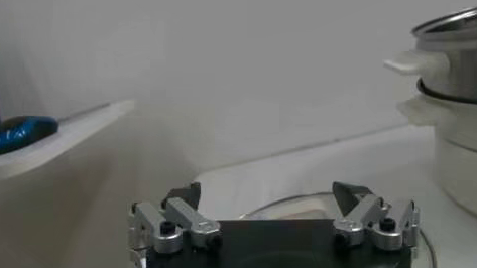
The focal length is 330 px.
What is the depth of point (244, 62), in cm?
69.7
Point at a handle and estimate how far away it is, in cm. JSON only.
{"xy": [415, 61], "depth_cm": 35.9}
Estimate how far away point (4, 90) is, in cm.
74.2
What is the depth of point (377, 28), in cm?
66.3
